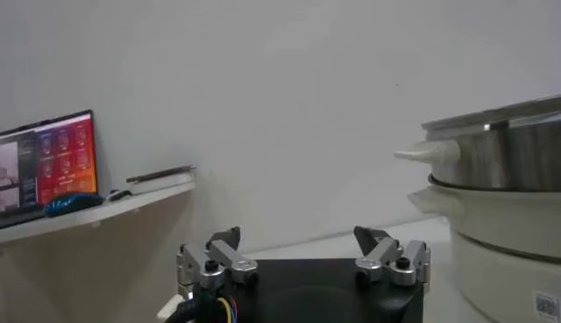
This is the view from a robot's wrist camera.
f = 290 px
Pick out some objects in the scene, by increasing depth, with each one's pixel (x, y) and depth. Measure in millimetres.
1. white electric steamer pot: [495, 176], 242 mm
2. blue computer mouse: [67, 203], 485 mm
3. laptop: [42, 161], 761 mm

